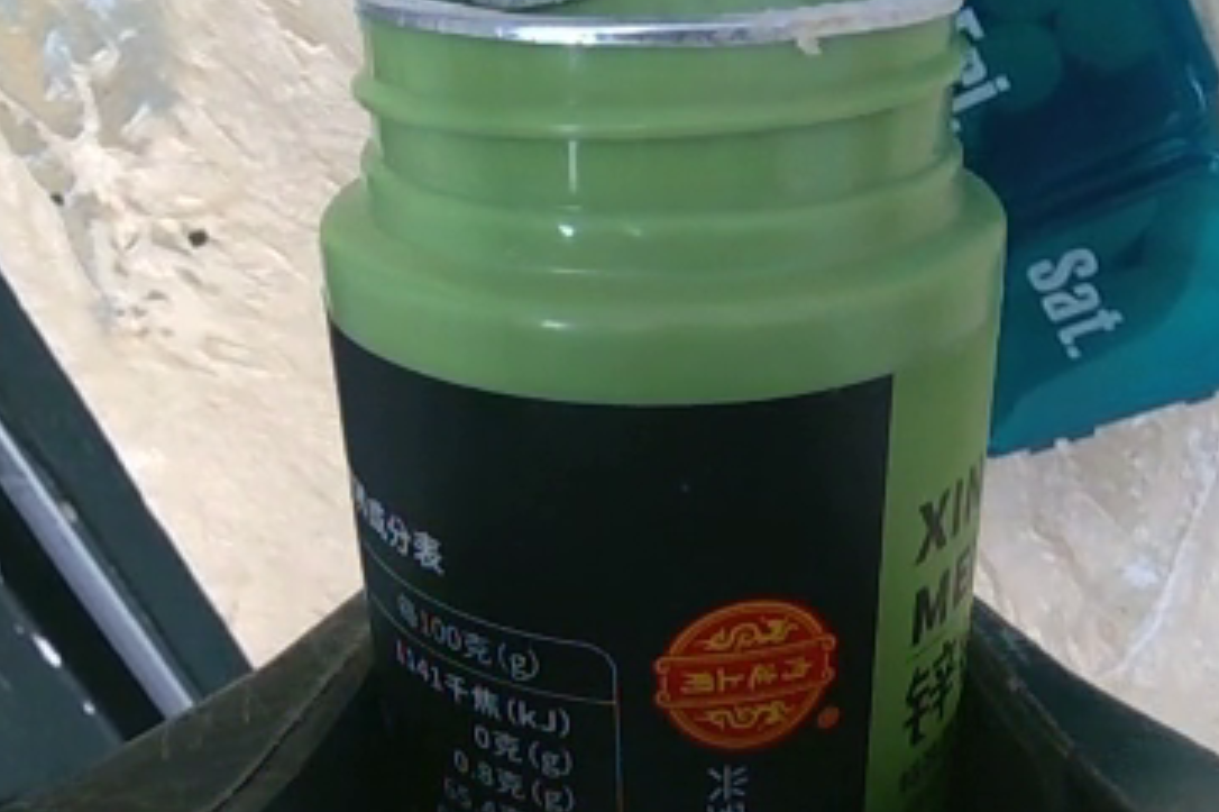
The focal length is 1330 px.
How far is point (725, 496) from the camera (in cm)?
8.5
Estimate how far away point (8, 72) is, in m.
0.18
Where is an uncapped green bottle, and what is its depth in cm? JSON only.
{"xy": [648, 614], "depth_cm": 8.8}
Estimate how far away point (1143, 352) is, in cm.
13.9
